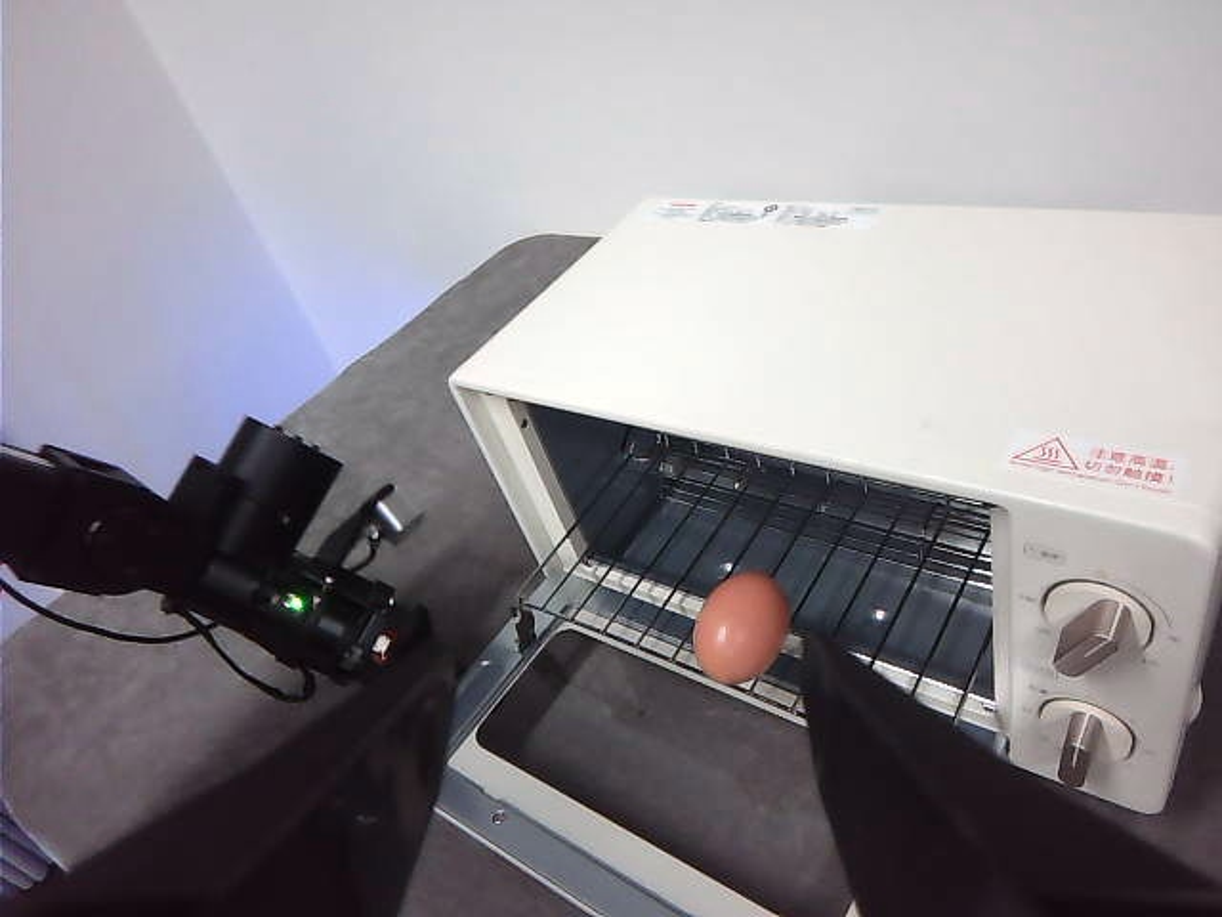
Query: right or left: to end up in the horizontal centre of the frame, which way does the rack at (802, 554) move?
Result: left
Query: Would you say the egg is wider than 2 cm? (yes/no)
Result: yes
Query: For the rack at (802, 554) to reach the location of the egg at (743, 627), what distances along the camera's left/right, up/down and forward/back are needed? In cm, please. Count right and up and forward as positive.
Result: [-5.2, -2.5, -10.4]
